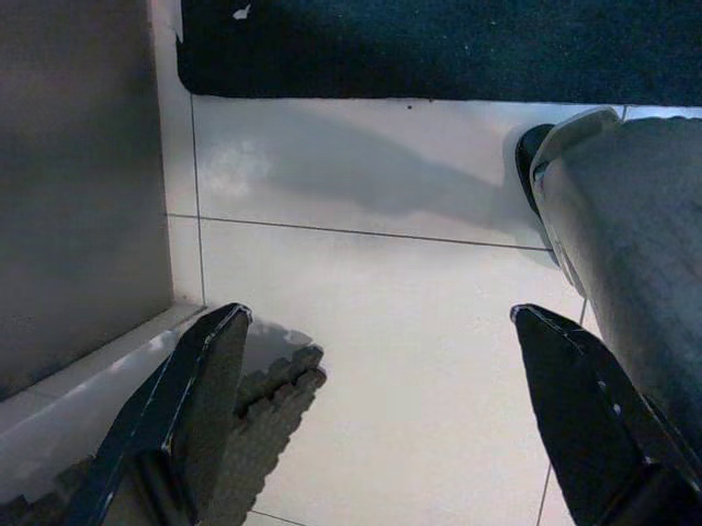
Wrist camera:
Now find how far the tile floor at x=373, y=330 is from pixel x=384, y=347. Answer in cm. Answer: 3.3cm
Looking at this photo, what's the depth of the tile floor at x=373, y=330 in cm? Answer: 68.6cm
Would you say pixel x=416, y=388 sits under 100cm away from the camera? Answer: yep
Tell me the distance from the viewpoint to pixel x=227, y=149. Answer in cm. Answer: 66.5cm
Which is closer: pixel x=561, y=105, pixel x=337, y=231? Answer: pixel x=561, y=105
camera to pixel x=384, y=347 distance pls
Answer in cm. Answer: 68.8cm
